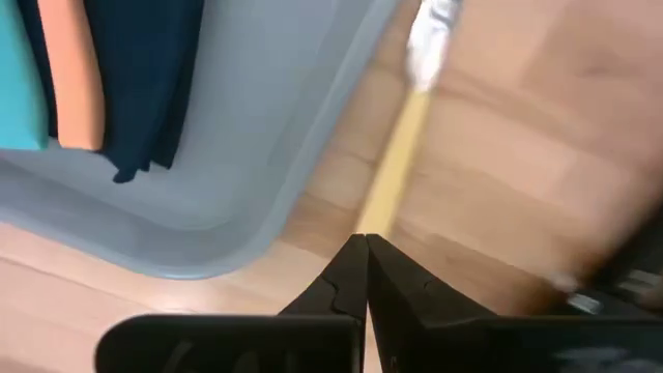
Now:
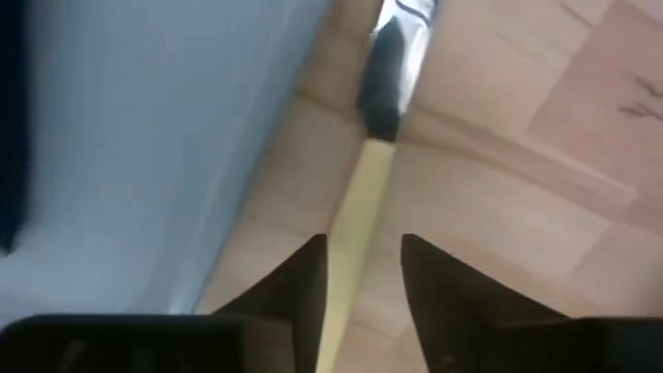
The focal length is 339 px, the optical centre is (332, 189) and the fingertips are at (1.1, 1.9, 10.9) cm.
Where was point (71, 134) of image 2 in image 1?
[218, 90]
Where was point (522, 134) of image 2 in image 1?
[512, 85]
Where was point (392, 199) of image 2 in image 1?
[427, 134]
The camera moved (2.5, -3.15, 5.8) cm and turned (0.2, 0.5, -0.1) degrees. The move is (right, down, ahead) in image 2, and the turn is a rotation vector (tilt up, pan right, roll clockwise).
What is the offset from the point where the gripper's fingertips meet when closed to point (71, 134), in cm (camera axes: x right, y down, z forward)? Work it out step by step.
Match in image 1: (218, 90)
Lens distortion: small
With the camera's turn undone = (218, 90) rotated by (-0.2, -0.5, 0.1) degrees = (215, 91)
Disparity in x = 215 - 71 = 144 px
Pixels from centre = 215 - 332 = -117 px
Depth = (focal length × move right - pixels from centre × move ahead) / disparity = (339 × 2.5 - (-117) × 5.8) / 144 = (847.5 - (-678.6)) / 144 = 1526.1 / 144 = 10.6 cm
Right of the camera = (x - centre x) × depth / focal length = (71 - 332) × 10.6 / 339 = -8.2 cm
Down from the camera = (y - centre y) × depth / focal length = (134 - 189) × 10.6 / 339 = -1.7 cm
Offset = (right, down, depth) - fingertips = (-8.2, -1.7, 10.6) - (1.1, 1.9, 10.9) = (-9.3, -3.6, -0.3) cm
Between the fingers? no
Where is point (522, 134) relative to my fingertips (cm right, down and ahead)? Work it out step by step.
Match in image 1: (512, 85)
Lens distortion: small
With the camera's turn undone = (512, 85) rotated by (-0.2, -0.5, 0.1) degrees = (508, 87)
Disparity in y = 87 - 134 = -47 px
Pixels from centre = 87 - 189 = -102 px
Depth = (focal length × move down - pixels from centre × move ahead) / disparity = (339 × (-3.15) - (-102) × 5.8) / (-47) = (-1067.85 - (-591.6)) / (-47) = -476.25 / (-47) = 10.1 cm
Right of the camera = (x - centre x) × depth / focal length = (522 - 332) × 10.1 / 339 = 5.7 cm
Down from the camera = (y - centre y) × depth / focal length = (134 - 189) × 10.1 / 339 = -1.6 cm
Offset = (right, down, depth) - fingertips = (5.7, -1.6, 10.1) - (1.1, 1.9, 10.9) = (4.6, -3.5, -0.8) cm
Between the fingers? no
